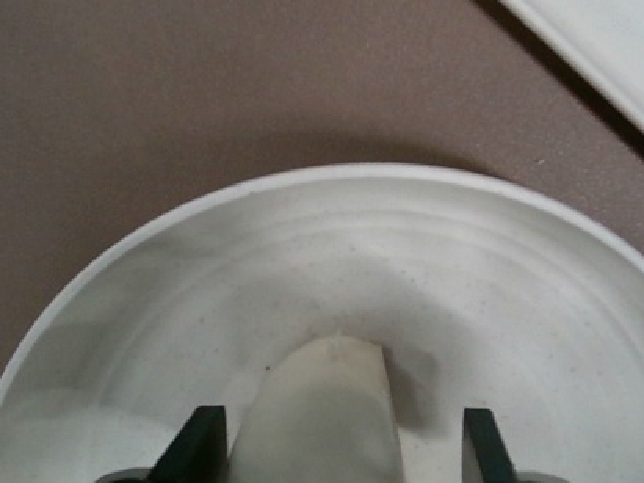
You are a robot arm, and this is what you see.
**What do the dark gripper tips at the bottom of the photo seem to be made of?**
Probably rubber or plastic

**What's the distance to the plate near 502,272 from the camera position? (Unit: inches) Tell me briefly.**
I'd say 5.9 inches.

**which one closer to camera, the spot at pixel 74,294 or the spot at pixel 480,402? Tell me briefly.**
I'd say the spot at pixel 74,294.

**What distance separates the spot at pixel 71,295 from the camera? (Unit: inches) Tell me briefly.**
Roughly 5.4 inches.

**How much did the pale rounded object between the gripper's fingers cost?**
Can't tell from the photo

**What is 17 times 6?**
17 times 6 is 102.

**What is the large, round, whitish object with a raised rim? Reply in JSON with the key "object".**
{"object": "plate"}

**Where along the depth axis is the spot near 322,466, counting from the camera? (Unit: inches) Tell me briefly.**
Around 5.2 inches.

